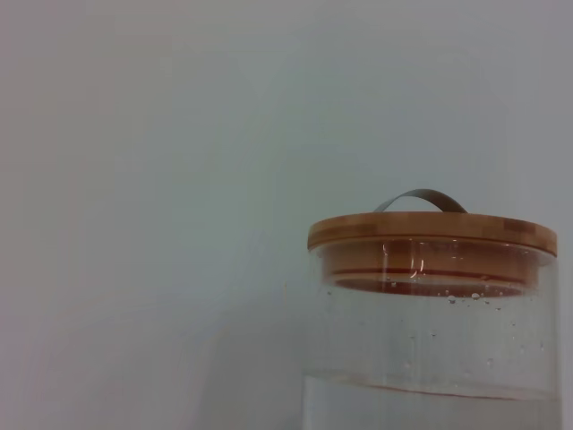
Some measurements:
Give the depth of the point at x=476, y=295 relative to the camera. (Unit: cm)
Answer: It's about 28.1 cm away.
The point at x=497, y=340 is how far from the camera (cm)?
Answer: That's 27.7 cm.
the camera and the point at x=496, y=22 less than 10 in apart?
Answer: No
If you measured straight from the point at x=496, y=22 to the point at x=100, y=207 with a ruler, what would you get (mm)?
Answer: About 358 mm, straight-line.
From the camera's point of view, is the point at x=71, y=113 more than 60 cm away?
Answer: No
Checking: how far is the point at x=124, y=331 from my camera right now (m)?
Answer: I'd estimate 0.373 m.
